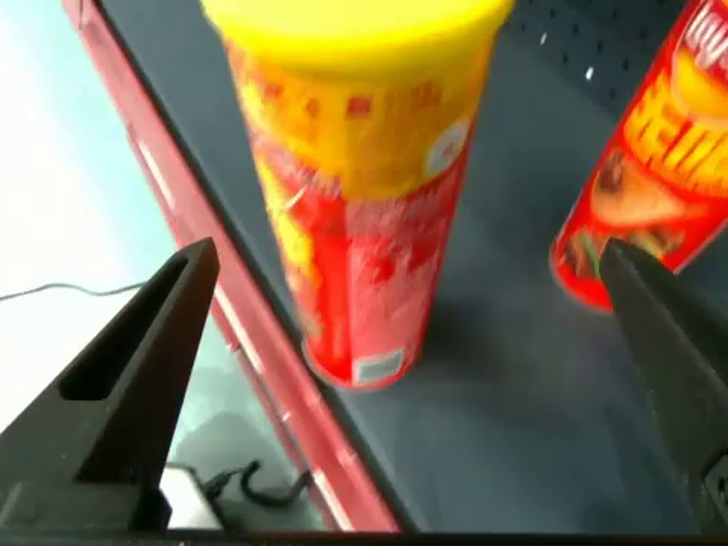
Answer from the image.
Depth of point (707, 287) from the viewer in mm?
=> 297
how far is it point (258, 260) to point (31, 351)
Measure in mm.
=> 1218
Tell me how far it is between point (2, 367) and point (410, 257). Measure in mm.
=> 1419
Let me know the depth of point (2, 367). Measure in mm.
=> 1226
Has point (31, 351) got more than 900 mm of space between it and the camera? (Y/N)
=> Y.
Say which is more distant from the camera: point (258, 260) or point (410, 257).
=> point (258, 260)
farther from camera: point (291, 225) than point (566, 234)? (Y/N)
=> N.
